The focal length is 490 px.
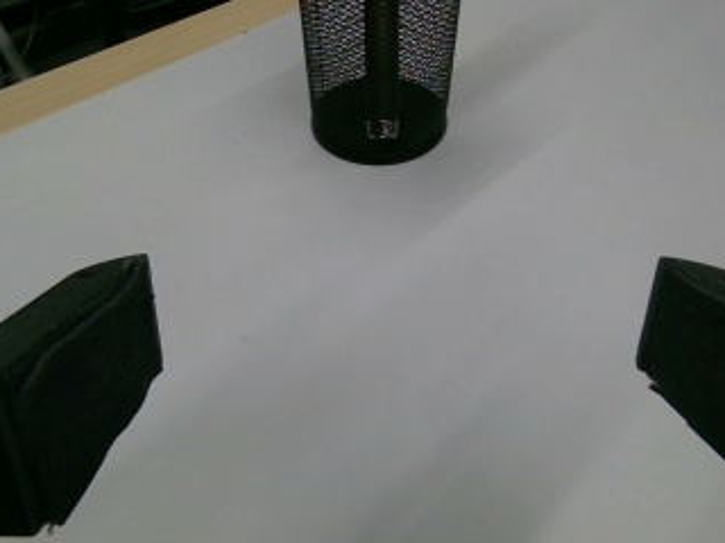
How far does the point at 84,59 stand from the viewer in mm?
397

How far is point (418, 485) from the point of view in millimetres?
171

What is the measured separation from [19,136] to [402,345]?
0.897 ft

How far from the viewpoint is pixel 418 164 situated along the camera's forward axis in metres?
0.278

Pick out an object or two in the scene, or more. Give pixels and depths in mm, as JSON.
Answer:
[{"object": "cup", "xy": [379, 69], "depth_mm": 233}]

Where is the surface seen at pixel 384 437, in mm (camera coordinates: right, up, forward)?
(8, -62, 182)

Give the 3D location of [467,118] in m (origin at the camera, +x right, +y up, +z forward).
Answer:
(0.065, 0.095, 0.303)

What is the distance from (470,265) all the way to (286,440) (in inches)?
4.49

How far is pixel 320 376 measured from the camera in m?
0.198

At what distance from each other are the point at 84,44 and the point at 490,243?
1830mm

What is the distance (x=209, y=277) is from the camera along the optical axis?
9.05 inches

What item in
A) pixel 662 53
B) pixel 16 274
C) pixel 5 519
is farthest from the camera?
pixel 662 53

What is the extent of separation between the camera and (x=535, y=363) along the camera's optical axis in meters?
0.200

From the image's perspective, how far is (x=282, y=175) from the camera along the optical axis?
27.4 centimetres

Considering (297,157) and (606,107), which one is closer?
(297,157)

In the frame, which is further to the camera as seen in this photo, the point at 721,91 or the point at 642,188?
the point at 721,91

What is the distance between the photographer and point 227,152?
28.7 centimetres

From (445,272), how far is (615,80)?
20.9 cm
